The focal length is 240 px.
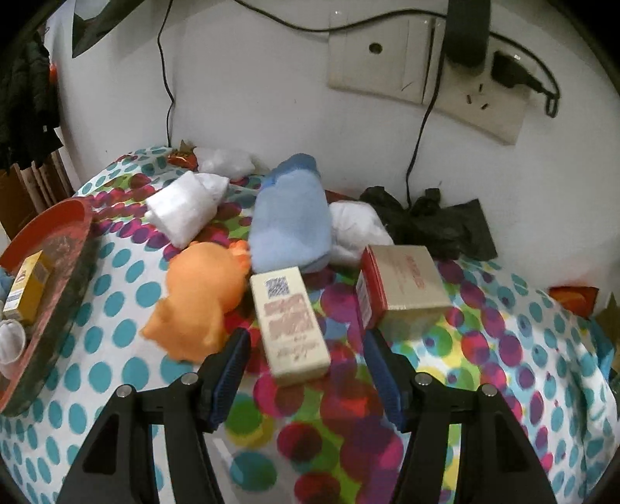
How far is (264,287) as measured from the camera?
132 mm

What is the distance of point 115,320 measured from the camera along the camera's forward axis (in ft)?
0.461

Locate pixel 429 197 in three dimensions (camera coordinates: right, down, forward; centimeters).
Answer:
(11.2, -6.3, 18.9)

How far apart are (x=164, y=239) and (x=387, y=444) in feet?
0.797

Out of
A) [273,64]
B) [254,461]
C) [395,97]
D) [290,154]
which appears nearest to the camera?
[254,461]

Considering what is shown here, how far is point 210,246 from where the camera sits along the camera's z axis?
13.4cm

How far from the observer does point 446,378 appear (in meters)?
0.122

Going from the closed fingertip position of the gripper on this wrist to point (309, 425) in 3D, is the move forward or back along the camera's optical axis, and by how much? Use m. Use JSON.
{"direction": "back", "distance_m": 0.021}

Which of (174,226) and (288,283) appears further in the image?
(174,226)

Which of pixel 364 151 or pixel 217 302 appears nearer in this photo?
pixel 217 302

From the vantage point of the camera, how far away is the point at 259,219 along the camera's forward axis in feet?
0.551

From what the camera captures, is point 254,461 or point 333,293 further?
point 333,293

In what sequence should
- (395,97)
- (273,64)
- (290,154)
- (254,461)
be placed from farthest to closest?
(290,154) > (273,64) > (395,97) > (254,461)

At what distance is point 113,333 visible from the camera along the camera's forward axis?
13.3 cm

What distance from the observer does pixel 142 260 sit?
0.181m

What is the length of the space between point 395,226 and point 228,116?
9.35 inches

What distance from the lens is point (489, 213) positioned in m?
0.171

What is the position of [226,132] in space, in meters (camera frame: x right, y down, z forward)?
(-0.103, -0.176, 0.262)

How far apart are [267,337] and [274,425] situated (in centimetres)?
5.1

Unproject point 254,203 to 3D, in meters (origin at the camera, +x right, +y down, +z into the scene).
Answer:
(-0.054, -0.066, 0.238)

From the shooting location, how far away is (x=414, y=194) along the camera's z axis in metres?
0.206

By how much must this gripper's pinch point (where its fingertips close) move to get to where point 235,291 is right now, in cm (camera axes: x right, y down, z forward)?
(-4.1, -2.3, 0.1)

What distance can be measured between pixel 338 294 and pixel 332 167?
0.140 meters

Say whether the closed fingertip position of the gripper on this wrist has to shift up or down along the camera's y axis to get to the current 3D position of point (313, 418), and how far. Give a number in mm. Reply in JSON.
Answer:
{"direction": "down", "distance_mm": 45}

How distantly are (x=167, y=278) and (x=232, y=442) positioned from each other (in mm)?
103

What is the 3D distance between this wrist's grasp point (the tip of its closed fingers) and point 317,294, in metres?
0.042

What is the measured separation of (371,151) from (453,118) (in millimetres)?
86
